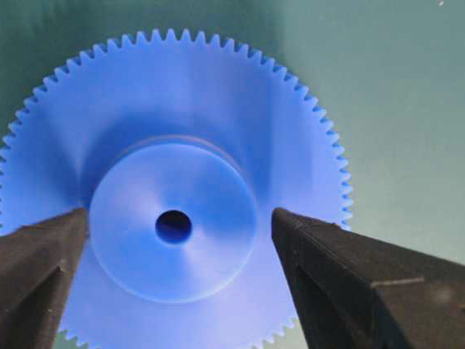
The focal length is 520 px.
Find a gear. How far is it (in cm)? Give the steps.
Pixel: (180, 137)
Edge pixels: (80, 52), (272, 340)
Size in pixels = sqrt((272 - 80)^2 + (340 - 52)^2) = 346 px
True size: about 11.6 cm
Distance from the camera = focal length * true size / size in pixels = 520 * 11.6 / 346 = 17.4 cm
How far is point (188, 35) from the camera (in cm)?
15.9
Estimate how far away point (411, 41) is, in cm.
18.0
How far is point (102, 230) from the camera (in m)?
0.165
